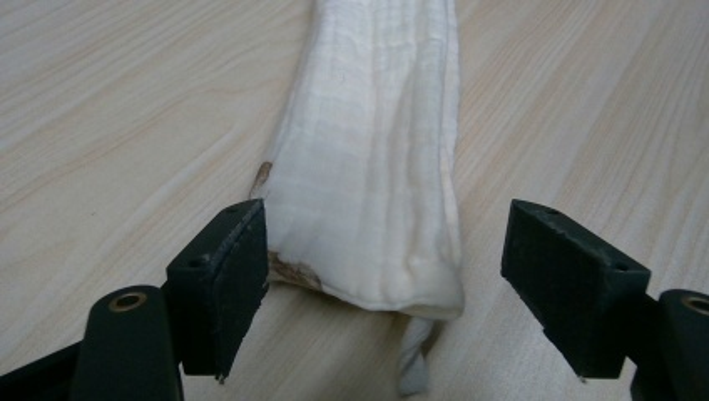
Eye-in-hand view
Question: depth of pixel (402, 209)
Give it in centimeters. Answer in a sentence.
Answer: The z-distance from the camera to pixel (402, 209) is 12.8 centimeters.

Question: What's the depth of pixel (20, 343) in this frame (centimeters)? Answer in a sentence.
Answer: The distance between the lens and pixel (20, 343) is 11.4 centimeters.

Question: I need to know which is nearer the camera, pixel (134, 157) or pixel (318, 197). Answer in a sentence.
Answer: Of pixel (318, 197) and pixel (134, 157), the one nearer the lens is pixel (318, 197).

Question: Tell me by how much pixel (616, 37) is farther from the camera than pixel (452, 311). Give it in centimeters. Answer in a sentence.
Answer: The range offset of pixel (616, 37) beyond pixel (452, 311) is 6.9 centimeters.

